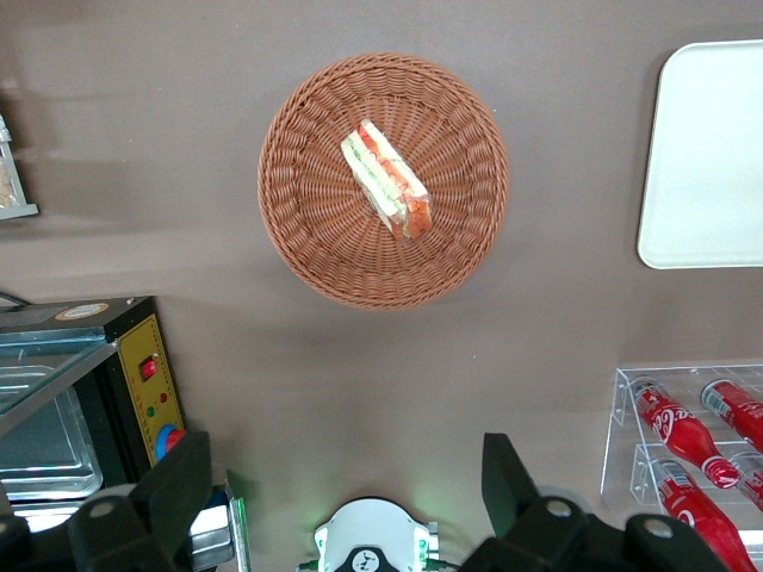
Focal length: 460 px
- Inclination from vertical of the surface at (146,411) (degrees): 1 degree
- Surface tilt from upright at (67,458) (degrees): 86 degrees
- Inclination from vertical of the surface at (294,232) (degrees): 34 degrees
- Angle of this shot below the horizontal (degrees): 73 degrees
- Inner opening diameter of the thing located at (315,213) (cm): 28 cm
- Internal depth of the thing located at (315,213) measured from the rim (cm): 5 cm
